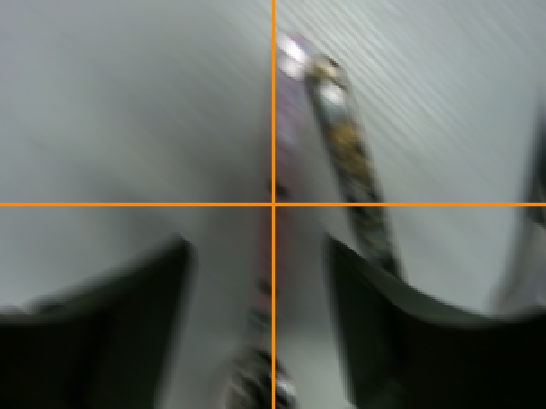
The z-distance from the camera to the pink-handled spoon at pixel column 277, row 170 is 13.3 cm.
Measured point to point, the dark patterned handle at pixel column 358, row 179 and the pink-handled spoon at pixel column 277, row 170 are 3.3 cm apart.
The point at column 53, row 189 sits 14.4 cm from the camera.
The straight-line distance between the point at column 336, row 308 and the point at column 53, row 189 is 13.0 cm.
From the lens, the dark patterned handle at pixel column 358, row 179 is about 13.4 cm away.
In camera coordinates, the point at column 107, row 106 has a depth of 13.2 cm.
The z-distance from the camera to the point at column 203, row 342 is 17.0 cm.
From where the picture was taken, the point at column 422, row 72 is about 12.5 cm away.
